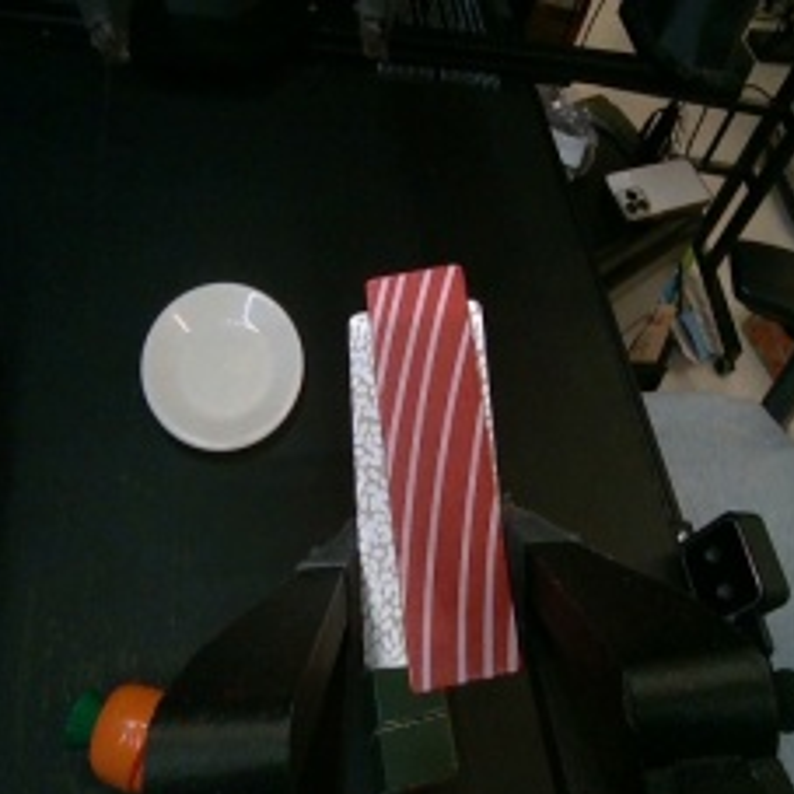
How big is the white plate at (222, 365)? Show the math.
Physical span ≈ 10.1 cm
Edges: (141, 367), (302, 367)
Span in pixels = 302 - 141 = 161 px
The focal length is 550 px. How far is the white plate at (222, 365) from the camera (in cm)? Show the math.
Depth = focal length * physical span / span in pixels = 550 * 10.1 / 161 = 34.5 cm
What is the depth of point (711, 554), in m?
0.35
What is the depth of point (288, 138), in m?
0.47
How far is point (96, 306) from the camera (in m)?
0.37
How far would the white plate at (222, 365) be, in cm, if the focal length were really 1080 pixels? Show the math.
Depth = focal length * physical span / span in pixels = 1080 * 10.1 / 161 = 67.8 cm
